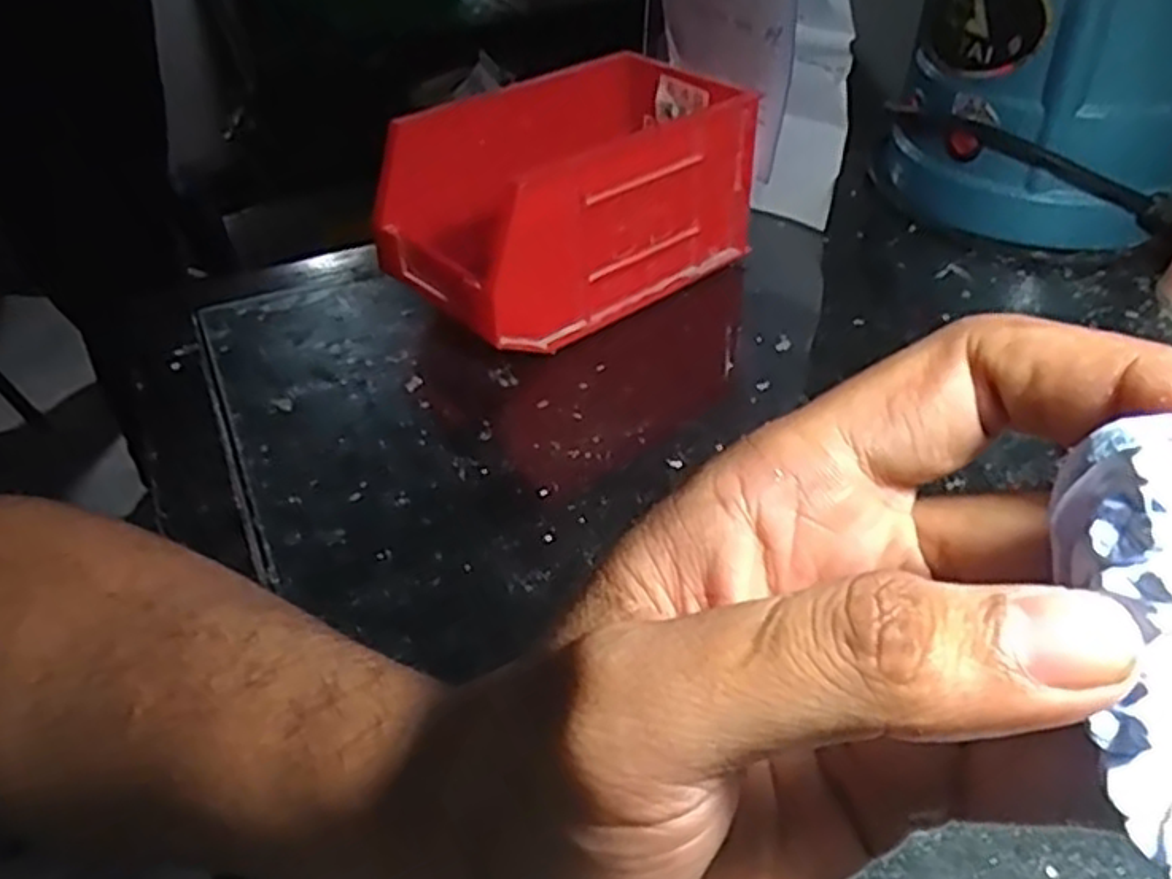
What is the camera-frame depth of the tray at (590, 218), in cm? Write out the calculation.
Opposite edges: (379, 262), (755, 148)
Physical size across the line of sight ~ 19.8 cm
Size in pixels = sqrt((755 - 379)**2 + (262 - 148)**2) = 393 px
Focal length ~ 910 px
Distance from the camera = focal length * physical size / size in pixels = 910 * 19.8 / 393 = 45.8 cm
